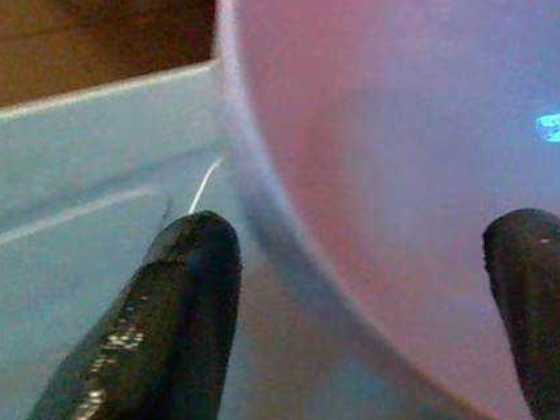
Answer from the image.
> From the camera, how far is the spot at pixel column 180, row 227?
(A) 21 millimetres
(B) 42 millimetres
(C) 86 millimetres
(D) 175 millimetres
(C)
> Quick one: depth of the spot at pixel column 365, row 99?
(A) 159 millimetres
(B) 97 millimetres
(A)
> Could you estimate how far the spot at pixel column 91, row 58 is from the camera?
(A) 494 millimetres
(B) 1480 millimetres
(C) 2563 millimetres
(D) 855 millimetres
(D)
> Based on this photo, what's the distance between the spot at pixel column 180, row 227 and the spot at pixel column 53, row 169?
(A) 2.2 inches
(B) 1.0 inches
(A)
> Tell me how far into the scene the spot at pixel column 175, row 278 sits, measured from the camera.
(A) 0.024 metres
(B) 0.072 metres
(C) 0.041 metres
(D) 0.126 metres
(B)
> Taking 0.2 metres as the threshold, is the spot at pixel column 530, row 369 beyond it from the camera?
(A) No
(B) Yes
(A)
